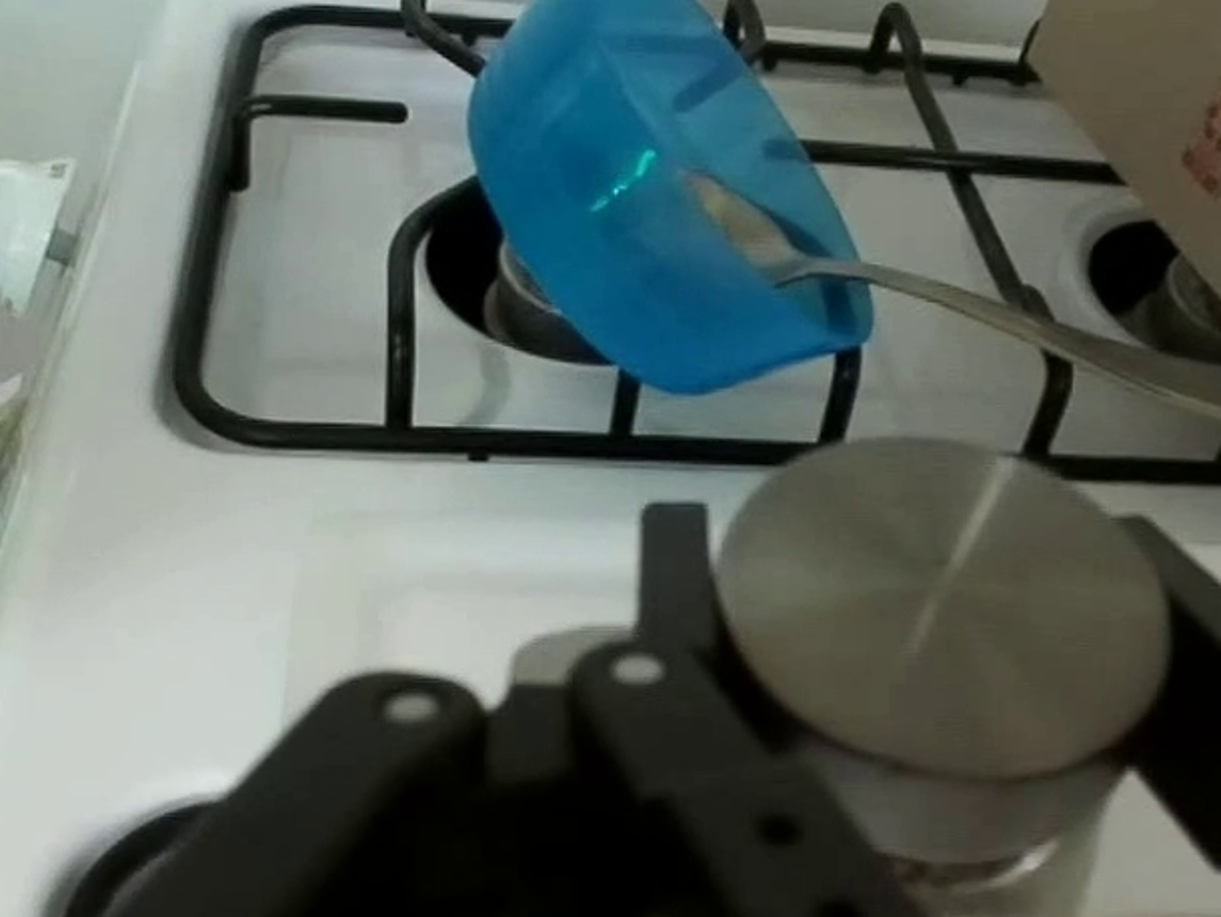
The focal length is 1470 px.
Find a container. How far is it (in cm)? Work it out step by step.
Pixel: (943, 603)
Endpoints: (792, 465), (1103, 799)
Apparent size = sqrt((1103 - 792)^2 + (799 - 465)^2) = 456 px
True size: about 4.7 cm
Distance from the camera = focal length * true size / apparent size = 1470 * 4.7 / 456 = 15.2 cm
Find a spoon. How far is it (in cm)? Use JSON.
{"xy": [1055, 333], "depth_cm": 38.6}
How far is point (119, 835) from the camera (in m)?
0.278
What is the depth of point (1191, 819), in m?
0.139
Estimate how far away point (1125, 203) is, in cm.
54.9
